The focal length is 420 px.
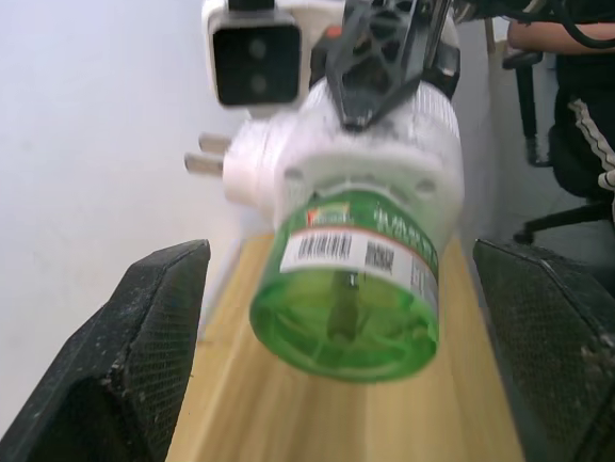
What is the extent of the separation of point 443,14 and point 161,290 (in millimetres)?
142

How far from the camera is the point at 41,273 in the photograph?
12.17 inches

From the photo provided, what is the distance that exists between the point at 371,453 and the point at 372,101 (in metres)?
0.259

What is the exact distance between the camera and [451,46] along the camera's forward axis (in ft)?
0.547

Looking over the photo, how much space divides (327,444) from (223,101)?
247mm

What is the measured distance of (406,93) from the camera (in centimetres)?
11.5

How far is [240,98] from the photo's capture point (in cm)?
19.2

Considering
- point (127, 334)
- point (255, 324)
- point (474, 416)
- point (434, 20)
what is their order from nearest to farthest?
1. point (127, 334)
2. point (255, 324)
3. point (434, 20)
4. point (474, 416)

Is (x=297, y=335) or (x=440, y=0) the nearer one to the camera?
(x=297, y=335)

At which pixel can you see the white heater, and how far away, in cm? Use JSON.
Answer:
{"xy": [377, 136], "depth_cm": 10.7}

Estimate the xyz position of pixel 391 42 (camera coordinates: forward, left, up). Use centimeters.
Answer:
(12.1, -2.5, 5.5)

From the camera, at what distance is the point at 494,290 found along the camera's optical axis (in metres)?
0.095

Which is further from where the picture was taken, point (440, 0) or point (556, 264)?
point (440, 0)

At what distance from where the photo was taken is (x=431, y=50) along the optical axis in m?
0.151

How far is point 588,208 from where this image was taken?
3.105 feet

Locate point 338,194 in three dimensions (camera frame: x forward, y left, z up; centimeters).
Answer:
(10.1, -0.7, 0.9)

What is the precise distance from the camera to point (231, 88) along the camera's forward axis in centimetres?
18.8

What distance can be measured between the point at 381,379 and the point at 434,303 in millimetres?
26
